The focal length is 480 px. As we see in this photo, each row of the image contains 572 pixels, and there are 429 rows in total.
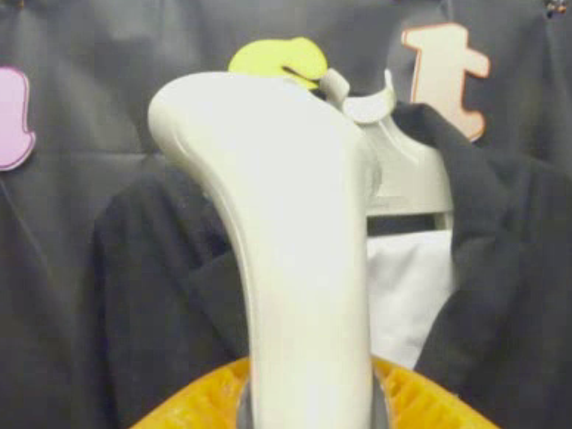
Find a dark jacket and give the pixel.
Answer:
(528, 295)

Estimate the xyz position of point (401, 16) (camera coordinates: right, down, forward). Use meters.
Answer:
(0.227, -0.448, 0.848)

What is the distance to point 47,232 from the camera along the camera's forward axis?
0.73 m

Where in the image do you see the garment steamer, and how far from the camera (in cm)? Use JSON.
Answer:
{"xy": [294, 251], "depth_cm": 11.9}

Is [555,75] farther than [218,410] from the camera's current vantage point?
Yes

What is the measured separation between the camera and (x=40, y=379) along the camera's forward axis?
0.70 meters

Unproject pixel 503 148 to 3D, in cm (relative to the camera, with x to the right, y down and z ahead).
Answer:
(42.1, -14.1, 84.7)

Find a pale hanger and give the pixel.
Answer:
(404, 179)

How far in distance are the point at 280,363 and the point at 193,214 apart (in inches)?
8.51

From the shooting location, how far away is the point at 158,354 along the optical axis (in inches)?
11.19

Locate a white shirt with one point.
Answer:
[412,295]

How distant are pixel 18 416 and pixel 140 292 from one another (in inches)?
26.24

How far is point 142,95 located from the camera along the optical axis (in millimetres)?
772

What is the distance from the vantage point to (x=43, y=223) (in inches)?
28.87

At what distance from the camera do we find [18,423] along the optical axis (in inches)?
26.79

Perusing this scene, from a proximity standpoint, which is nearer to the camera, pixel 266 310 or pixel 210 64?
pixel 266 310

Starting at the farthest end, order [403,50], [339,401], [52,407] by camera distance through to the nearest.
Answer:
[403,50] → [52,407] → [339,401]

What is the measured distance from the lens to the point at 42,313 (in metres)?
0.72

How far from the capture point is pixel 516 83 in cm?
86.7

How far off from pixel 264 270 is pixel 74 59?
822mm

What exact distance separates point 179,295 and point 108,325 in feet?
0.21
